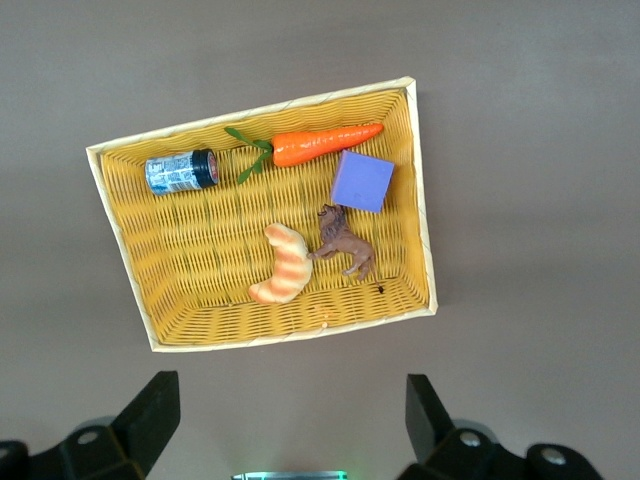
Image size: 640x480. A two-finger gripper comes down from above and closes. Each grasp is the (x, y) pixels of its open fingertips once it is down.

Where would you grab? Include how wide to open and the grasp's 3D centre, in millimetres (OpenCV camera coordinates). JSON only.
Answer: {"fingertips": [[328, 172], [392, 189]], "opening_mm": 80, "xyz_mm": [46, -74, 472]}

